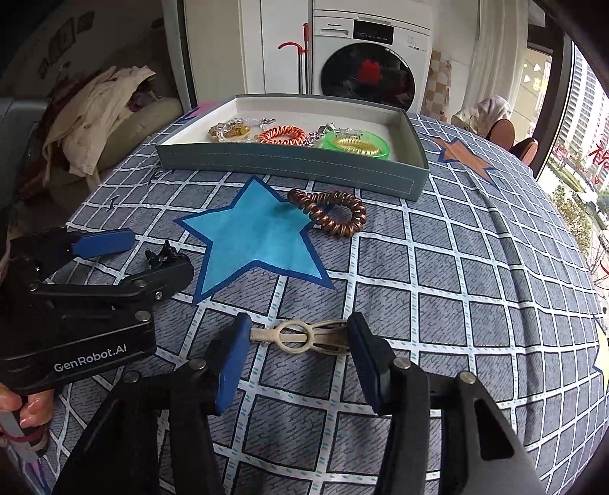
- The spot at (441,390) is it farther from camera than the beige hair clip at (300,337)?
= no
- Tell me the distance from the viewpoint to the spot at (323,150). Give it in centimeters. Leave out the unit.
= 17.9
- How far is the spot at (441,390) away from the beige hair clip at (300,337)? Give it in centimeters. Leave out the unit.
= 7.6
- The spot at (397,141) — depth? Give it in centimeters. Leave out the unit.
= 27.1
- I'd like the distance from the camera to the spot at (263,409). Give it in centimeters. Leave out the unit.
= 9.8
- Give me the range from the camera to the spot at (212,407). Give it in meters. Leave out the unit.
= 0.062
